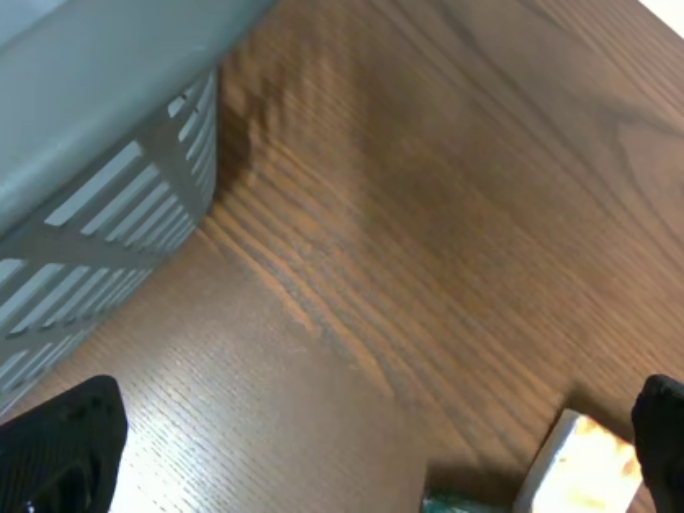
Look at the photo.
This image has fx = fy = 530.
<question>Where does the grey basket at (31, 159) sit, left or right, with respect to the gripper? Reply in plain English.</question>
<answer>To line up with the grey basket, the gripper must shift left.</answer>
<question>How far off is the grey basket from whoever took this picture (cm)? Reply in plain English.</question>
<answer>The distance from the camera to the grey basket comes out to 7.8 cm.</answer>
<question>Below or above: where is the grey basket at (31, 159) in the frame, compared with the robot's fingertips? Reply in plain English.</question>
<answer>The grey basket at (31, 159) appears above the robot's fingertips in the frame.</answer>
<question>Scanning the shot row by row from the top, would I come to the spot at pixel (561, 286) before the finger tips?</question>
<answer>Yes.</answer>
